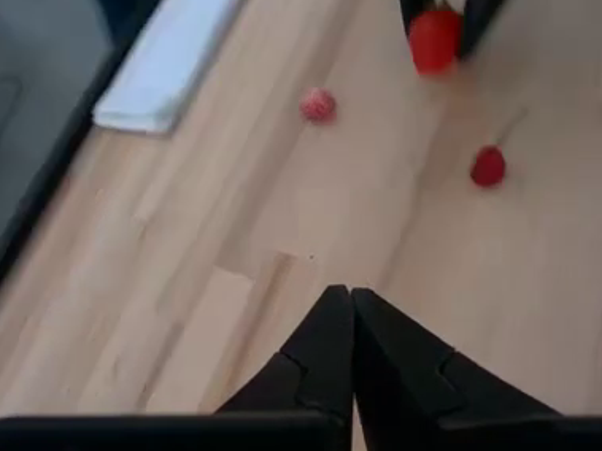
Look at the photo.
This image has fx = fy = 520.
the spot at pixel (x=339, y=256) depth value: 36.1cm
the spot at pixel (x=70, y=353) depth value: 43.8cm
the spot at pixel (x=434, y=105) depth value: 37.8cm
the spot at pixel (x=5, y=16) depth value: 324.0cm
the spot at pixel (x=467, y=335) depth value: 30.0cm
